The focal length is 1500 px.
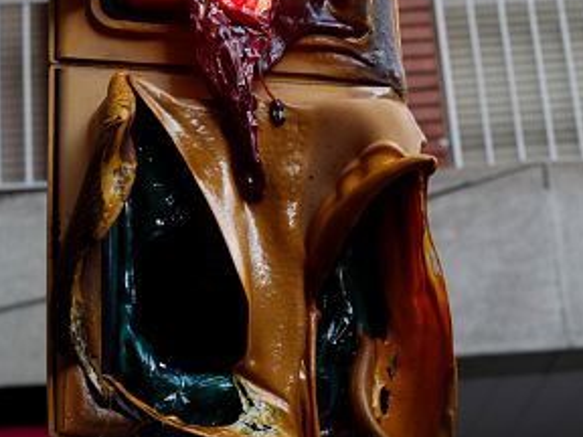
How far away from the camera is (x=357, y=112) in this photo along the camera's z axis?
2422 millimetres

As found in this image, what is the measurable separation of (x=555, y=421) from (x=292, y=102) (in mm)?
6889

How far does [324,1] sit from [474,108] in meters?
5.69

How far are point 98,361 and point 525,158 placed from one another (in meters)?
6.09

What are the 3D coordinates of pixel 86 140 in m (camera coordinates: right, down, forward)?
(-0.32, -0.12, 2.33)

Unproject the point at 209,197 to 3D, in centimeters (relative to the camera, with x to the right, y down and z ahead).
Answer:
(-13, -3, 232)

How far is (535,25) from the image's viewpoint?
8.06 metres

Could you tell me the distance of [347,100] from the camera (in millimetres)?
2457

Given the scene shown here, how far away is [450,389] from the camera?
239cm

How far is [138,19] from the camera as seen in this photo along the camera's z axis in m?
2.50

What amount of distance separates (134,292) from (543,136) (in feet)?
20.0

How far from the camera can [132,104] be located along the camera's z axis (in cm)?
232

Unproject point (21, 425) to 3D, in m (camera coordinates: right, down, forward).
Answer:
(-1.36, 1.04, 7.55)

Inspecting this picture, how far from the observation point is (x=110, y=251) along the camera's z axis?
232cm

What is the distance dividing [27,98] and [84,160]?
564cm

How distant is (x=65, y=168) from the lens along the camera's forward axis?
2.31 meters

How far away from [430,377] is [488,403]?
6166 mm

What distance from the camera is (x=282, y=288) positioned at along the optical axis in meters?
2.33
